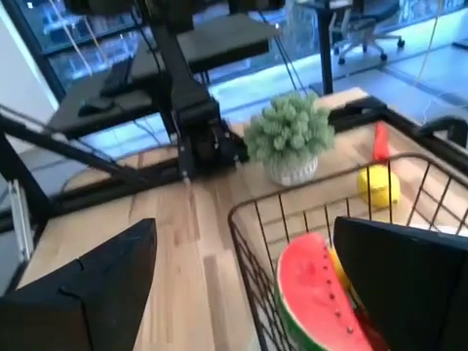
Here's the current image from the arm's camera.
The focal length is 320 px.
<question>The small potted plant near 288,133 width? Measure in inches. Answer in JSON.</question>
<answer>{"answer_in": 5.1}</answer>
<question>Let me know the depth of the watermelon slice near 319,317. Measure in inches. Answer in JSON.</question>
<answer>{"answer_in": 11.0}</answer>
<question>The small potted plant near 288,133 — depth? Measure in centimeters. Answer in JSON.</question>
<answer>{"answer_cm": 47.0}</answer>
